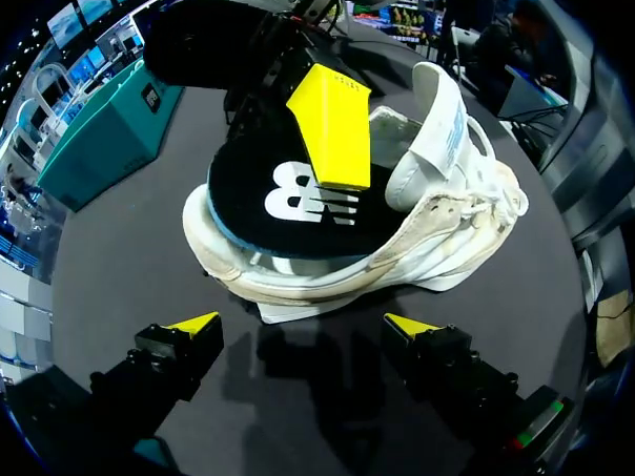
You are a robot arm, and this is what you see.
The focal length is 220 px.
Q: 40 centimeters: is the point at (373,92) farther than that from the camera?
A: No.
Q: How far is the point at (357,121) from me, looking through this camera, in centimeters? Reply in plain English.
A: Close to 7.3 centimeters.
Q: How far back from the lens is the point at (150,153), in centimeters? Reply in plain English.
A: It's 26.6 centimeters away.
